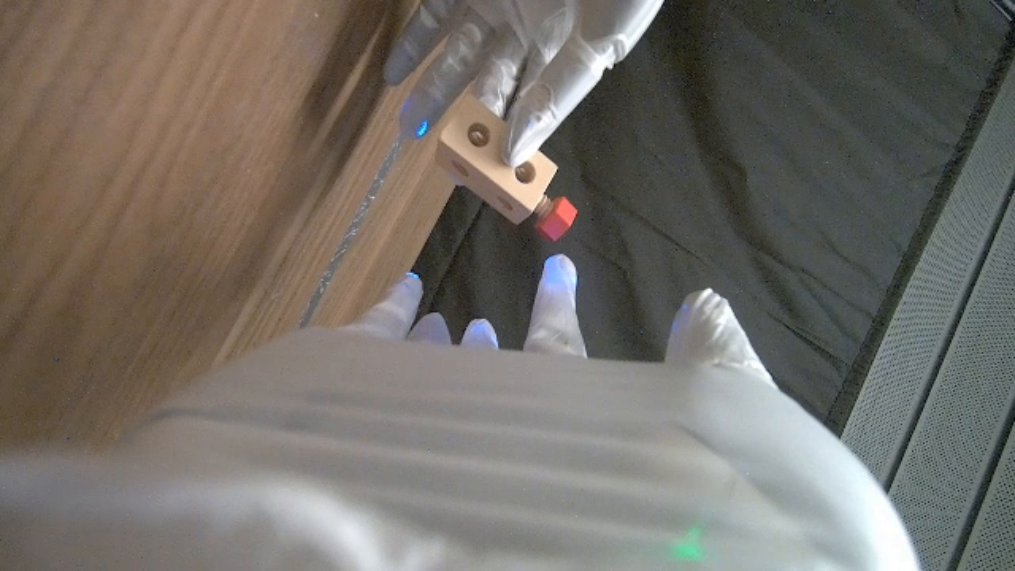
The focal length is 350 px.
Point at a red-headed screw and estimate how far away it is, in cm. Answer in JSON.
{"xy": [552, 218], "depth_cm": 19.2}
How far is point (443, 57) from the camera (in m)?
0.210
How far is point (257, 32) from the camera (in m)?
0.155
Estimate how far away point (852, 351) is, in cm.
66.7
